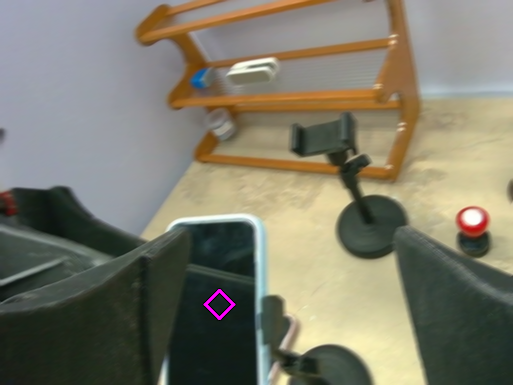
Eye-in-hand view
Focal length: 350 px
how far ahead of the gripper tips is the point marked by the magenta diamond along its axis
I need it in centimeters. Looks like 0.7 centimetres.
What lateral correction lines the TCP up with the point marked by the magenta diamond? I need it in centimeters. About 4.9 centimetres left.
